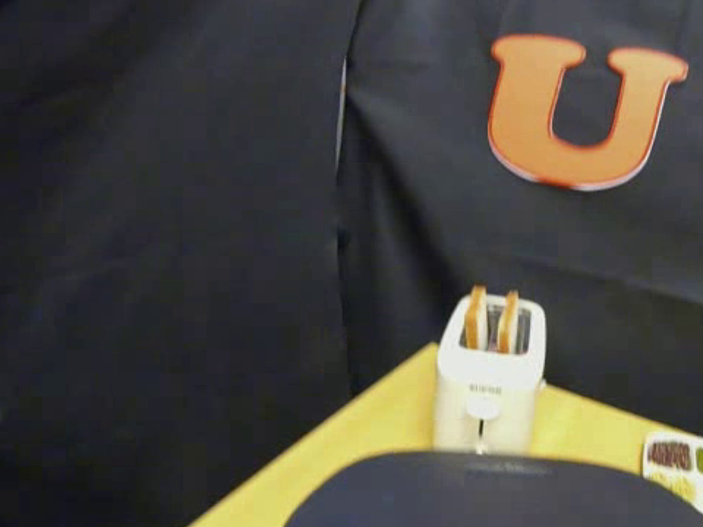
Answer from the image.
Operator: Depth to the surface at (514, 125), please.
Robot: 741 millimeters.
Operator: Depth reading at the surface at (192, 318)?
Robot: 841 millimeters.
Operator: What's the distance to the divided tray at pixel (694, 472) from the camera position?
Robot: 424 millimeters.
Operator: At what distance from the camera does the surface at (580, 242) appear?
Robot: 705 millimeters.
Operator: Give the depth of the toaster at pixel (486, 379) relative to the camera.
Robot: 451 millimeters.
